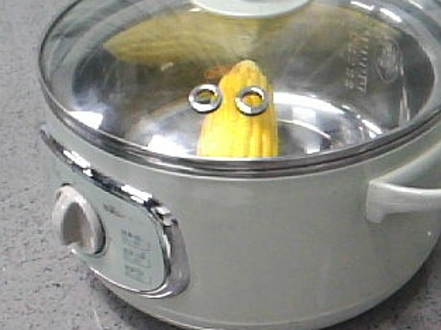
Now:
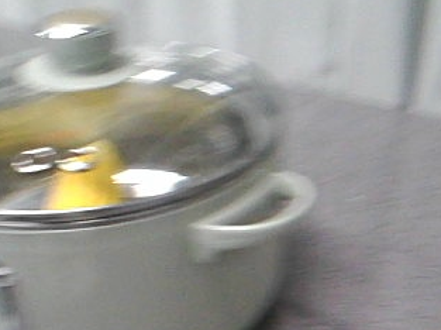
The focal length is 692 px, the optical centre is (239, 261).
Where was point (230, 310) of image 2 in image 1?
[390, 269]
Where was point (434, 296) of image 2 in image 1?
out of view
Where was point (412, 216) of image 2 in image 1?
out of view
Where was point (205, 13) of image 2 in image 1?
out of view
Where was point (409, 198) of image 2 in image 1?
out of view
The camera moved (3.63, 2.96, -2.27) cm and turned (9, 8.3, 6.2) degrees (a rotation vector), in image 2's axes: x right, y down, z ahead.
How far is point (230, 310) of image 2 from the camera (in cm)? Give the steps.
Same point in image 1: (390, 269)
Lens distortion: small
With the camera's turn undone = (390, 269) rotated by (-9, -8.3, -6.2) degrees = (295, 367)
Shift in x = 295 − 230 = 65 px
Pixels from centre = 295 − 239 = 56 px
Depth = (focal length × move right − pixels from centre × move ahead) ÷ shift = (692 × 3.63 − 56 × (-2.27)) ÷ 65 = (2511.96 − (-127.12)) ÷ 65 = 2639.08 ÷ 65 = 40.6 cm
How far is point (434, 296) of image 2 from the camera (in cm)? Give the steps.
Same point in image 1: out of view, so can't triangulate
Depth ≈ 50.0 cm
